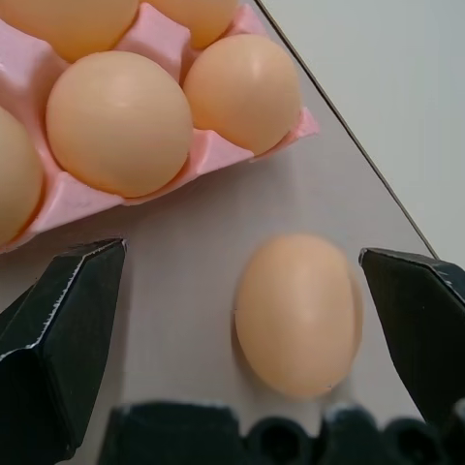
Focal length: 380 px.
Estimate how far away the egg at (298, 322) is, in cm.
10.9
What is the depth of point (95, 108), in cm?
8.9
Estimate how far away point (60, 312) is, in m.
0.061
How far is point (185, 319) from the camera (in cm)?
11.1
